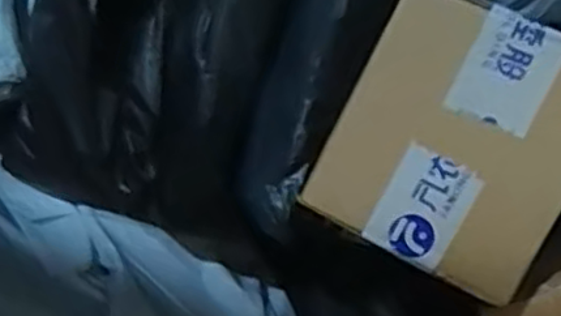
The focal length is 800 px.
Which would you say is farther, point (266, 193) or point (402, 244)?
point (266, 193)

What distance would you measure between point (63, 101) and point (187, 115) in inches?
3.55

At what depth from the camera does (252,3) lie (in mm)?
543

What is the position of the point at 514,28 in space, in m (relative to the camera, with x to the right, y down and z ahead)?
(0.121, -0.067, 0.446)

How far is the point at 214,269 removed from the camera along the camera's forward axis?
0.622 metres

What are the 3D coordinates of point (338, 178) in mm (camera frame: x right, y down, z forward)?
(40, 15, 584)

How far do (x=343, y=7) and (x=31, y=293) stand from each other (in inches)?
10.82

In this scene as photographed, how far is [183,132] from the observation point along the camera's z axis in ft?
1.819

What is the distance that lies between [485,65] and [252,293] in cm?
26.8

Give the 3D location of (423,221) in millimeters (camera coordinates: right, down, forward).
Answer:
(79, 36, 458)

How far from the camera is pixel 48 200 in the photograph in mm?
585

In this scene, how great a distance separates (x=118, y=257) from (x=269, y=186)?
0.415ft

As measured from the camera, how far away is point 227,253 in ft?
2.113

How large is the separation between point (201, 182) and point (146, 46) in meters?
0.105

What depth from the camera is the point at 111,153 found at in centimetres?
57.1

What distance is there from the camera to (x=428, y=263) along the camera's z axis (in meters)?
0.458

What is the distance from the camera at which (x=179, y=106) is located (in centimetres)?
55.7

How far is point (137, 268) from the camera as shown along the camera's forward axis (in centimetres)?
56.8

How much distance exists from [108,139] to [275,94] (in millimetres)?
126
